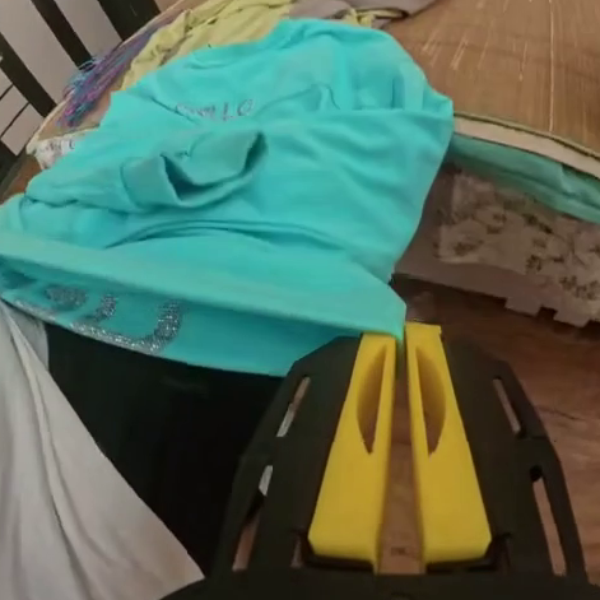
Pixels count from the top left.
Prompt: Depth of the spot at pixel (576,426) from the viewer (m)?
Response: 0.631 m

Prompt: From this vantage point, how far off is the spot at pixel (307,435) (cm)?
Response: 7.8 cm

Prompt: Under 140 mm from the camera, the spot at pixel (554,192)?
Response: no

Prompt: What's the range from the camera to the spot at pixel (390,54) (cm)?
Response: 39.6 cm

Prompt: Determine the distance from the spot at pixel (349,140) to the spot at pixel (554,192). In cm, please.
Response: 24.7 cm

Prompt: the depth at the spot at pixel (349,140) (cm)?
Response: 34.6 cm

